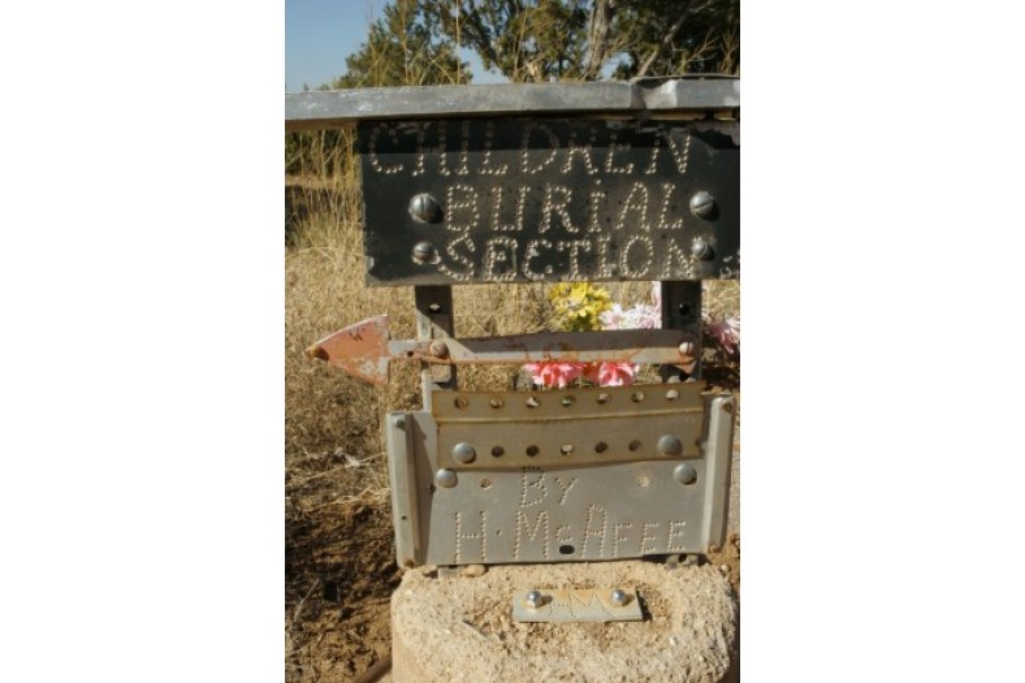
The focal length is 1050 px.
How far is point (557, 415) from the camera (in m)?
0.92
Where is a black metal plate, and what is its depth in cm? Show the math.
Pixel: (548, 199)
Endpoints: (366, 202), (738, 199)
Apparent size = √((738 − 366)² + (202 − 199)²) = 372 px
Physical size ≈ 31.1 cm
Distance from the camera = focal length × physical size ÷ apparent size = 1050 × 31.1 ÷ 372 = 87.8 cm
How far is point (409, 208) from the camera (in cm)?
87.4
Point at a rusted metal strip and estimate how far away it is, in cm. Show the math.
Pixel: (514, 348)
Endpoints: (307, 351), (693, 348)
Apparent size = √((693 − 307)² + (351 − 348)²) = 386 px
Physical size ≈ 34.3 cm
Distance from the camera = focal length × physical size ÷ apparent size = 1050 × 34.3 ÷ 386 = 93.3 cm
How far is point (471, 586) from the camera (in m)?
1.00
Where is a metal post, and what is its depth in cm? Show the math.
Pixel: (435, 329)
Endpoints: (429, 409), (433, 286)
Apparent size = √((433 − 429)² + (409 − 286)²) = 123 px
Physical size ≈ 11.0 cm
Distance from the camera = focal length × physical size ÷ apparent size = 1050 × 11.0 ÷ 123 = 93.9 cm
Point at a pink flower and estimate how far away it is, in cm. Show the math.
Pixel: (554, 372)
Endpoints: (523, 368), (583, 372)
Apparent size = √((583 − 523)² + (372 − 368)²) = 60 px
Physical size ≈ 7.3 cm
Distance from the camera = focal length × physical size ÷ apparent size = 1050 × 7.3 ÷ 60 = 127.8 cm
